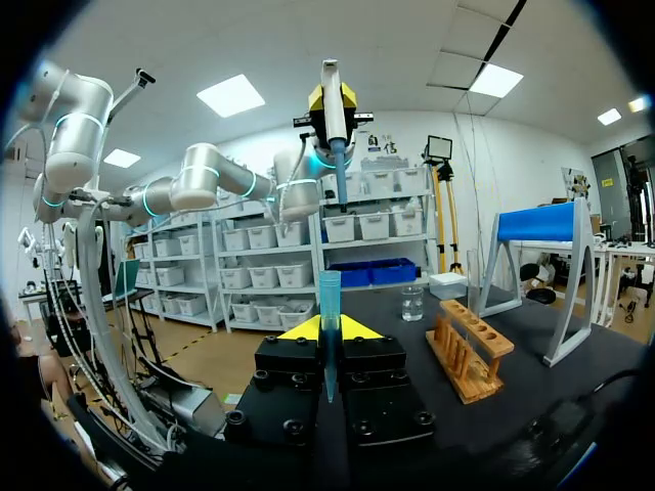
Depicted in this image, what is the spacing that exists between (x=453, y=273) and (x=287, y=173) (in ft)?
2.215

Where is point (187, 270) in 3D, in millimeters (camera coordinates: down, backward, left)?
(491, -2790, 2236)

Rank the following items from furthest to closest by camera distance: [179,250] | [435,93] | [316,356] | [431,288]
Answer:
1. [179,250]
2. [435,93]
3. [431,288]
4. [316,356]

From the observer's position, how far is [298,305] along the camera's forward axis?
221.7 cm

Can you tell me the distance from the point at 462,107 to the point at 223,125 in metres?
3.305

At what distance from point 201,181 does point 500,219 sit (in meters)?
0.788

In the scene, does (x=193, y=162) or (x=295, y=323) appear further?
(x=295, y=323)

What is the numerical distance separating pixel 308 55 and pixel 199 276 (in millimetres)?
3143

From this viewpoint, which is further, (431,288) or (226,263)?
(226,263)

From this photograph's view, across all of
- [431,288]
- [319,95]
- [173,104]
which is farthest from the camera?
[173,104]

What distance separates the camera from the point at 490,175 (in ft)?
7.559

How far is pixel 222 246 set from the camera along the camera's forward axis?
8.144 ft

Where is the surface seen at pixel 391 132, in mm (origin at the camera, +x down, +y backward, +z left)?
(-1372, -2472, -766)

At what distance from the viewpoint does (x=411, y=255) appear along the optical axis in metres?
2.446

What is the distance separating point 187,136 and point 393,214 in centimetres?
297.0

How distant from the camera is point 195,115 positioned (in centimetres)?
194.8

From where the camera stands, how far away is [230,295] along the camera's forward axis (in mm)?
2420

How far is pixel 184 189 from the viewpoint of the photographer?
46.9cm

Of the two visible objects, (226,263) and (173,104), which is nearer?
(173,104)

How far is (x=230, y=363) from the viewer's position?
151.8 cm

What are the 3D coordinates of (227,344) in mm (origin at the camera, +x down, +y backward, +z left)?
(1110, -1890, 1098)

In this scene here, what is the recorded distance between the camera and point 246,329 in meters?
2.272

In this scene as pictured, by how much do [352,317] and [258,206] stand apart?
71.49 inches
